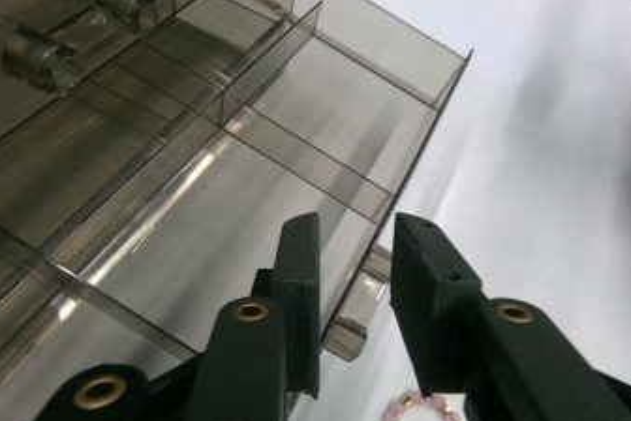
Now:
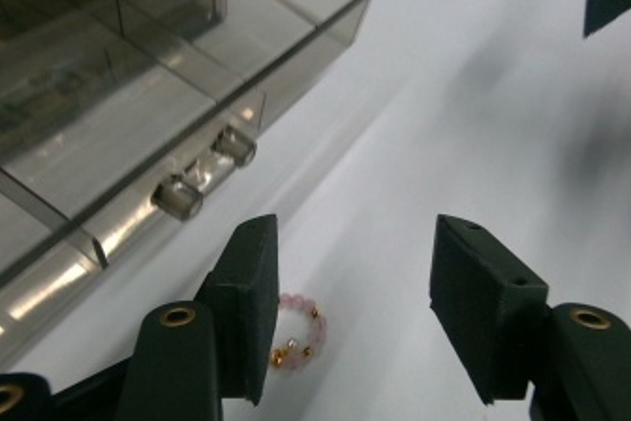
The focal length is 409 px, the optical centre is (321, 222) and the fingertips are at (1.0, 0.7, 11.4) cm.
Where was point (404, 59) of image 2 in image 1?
[464, 98]
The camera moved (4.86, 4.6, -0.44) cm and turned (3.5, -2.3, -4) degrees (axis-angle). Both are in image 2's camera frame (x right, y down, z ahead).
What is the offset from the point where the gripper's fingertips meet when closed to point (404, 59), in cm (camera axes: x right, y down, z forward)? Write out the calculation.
Match in image 1: (464, 98)
Lens distortion: small
With the camera's turn undone = (464, 98) rotated by (-3.5, 2.3, 4) degrees = (488, 134)
Parallax in x = 488 - 404 = 84 px
Pixels from centre = 488 - 321 = 167 px
Depth = (focal length × move right - pixels from centre × move ahead) / parallax = (409 × 4.86 - 167 × (-0.44)) / 84 = (1987.74 - (-73.48)) / 84 = 2061.22 / 84 = 24.5 cm
Right of the camera = (x - centre x) × depth / focal length = (404 - 321) × 24.5 / 409 = 5.0 cm
Down from the camera = (y - centre y) × depth / focal length = (59 - 222) × 24.5 / 409 = -9.8 cm
Offset = (right, down, depth) - fingertips = (5.0, -9.8, 24.5) - (1.0, 0.7, 11.4) = (4.0, -10.5, 13.1) cm
Would the fingertips close on that exact spot? no
